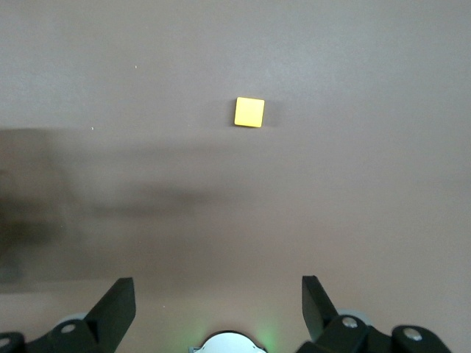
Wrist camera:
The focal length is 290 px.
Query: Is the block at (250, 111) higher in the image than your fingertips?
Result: yes
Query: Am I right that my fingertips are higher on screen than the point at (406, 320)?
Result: yes
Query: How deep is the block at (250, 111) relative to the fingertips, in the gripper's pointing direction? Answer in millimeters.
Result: 382 millimeters
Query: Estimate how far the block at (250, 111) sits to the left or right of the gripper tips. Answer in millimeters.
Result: 39 millimeters to the right
